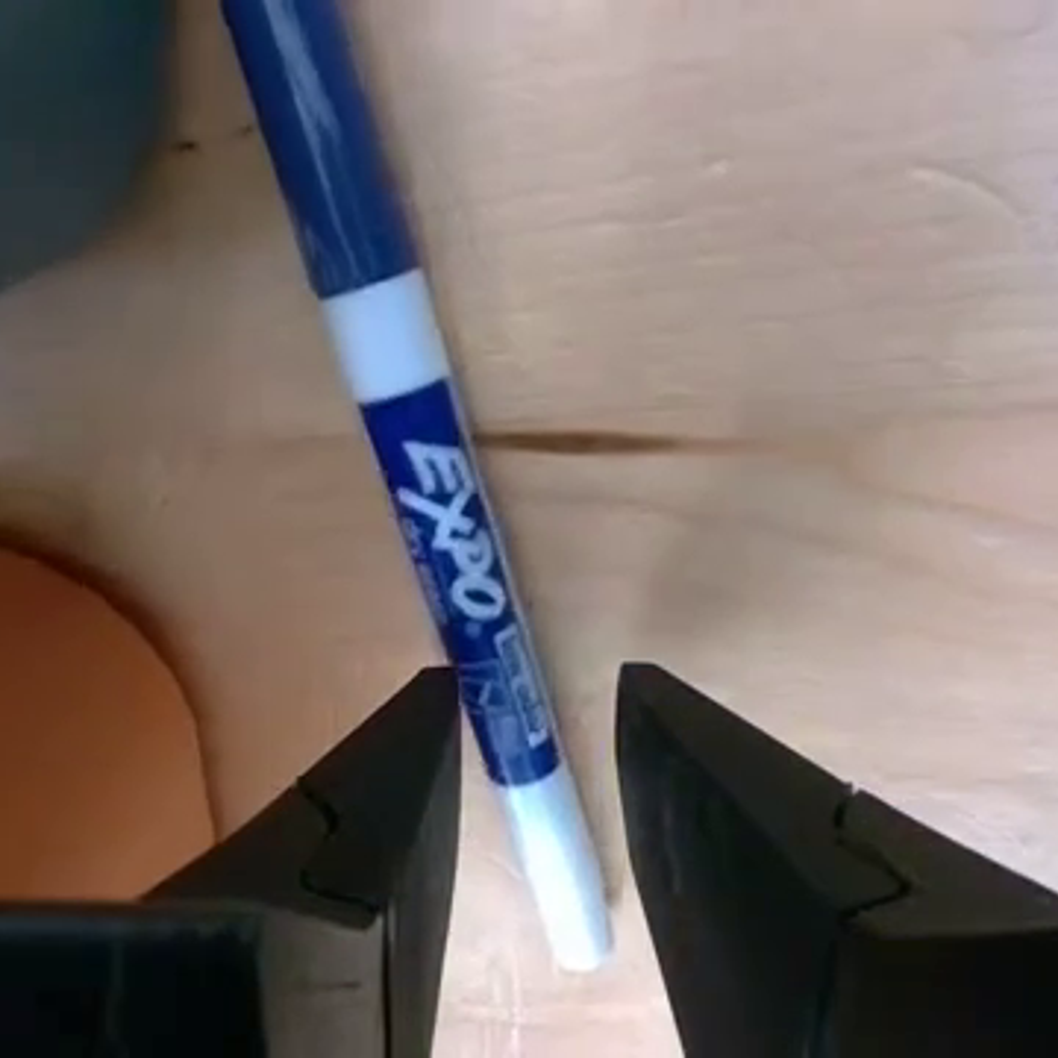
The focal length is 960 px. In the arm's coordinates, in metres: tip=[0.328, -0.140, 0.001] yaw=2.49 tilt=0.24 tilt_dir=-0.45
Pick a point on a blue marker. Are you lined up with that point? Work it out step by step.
Blue marker: at (289, 54)
Going straight down, the gripper lands at: (512, 690)
Error right in the image ≈ -0.024 m
Error up in the image ≈ 0.068 m
Image right, in the arm's axes = (cos(yaw), sin(yaw)) = (cos(2.49), sin(2.49)) = (-0.795, 0.606)
Image up, in the arm's axes = (-sin(yaw), cos(yaw)) = (-0.606, -0.795)
Move = error right * image right + error up * image up = -0.024 * (-0.795, 0.606) + 0.068 * (-0.606, -0.795) = (-0.022, -0.069) m
Target = tip + move = (0.328, -0.140) + (-0.022, -0.069) = (0.306, -0.209) m
Length of the move = sqrt((-0.022)^2 + (-0.069)^2) = 0.072 m
Lined up (within 0.02 m)? 0.072 >= 0.02, so no
